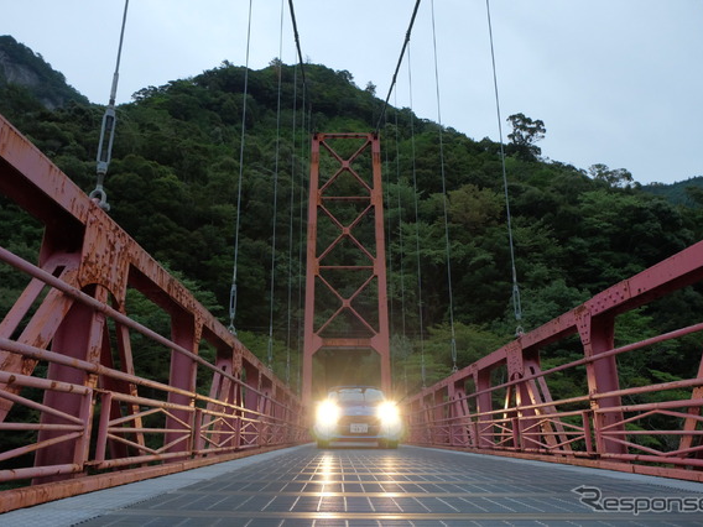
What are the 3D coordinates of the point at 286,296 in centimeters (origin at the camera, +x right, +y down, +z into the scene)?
(-412, 207, 3374)

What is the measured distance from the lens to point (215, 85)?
58912mm

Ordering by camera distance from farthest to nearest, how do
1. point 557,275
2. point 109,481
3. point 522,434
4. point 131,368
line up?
point 557,275
point 522,434
point 131,368
point 109,481

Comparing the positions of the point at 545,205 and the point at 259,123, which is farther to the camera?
the point at 259,123

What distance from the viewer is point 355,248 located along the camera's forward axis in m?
36.3

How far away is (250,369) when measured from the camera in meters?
8.52

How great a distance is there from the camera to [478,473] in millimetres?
4426

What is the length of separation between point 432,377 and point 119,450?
19172mm

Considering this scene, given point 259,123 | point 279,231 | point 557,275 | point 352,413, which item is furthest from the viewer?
point 259,123

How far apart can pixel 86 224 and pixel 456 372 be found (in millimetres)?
8552

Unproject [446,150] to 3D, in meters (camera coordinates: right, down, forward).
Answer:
(7.89, -9.46, 44.93)

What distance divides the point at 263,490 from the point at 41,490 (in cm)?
124

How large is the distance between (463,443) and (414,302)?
2316 centimetres

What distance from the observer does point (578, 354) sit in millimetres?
22097

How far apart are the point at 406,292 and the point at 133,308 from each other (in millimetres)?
16887

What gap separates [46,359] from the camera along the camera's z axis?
2248 mm

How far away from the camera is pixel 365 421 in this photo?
10.3 meters

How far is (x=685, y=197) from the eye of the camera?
47.5 m

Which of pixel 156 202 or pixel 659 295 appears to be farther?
pixel 156 202

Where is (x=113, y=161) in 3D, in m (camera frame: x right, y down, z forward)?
(-14.00, -6.00, 31.06)

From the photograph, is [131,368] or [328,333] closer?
[131,368]

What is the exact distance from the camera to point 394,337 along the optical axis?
1063 inches

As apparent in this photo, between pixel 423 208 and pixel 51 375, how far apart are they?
36.6m
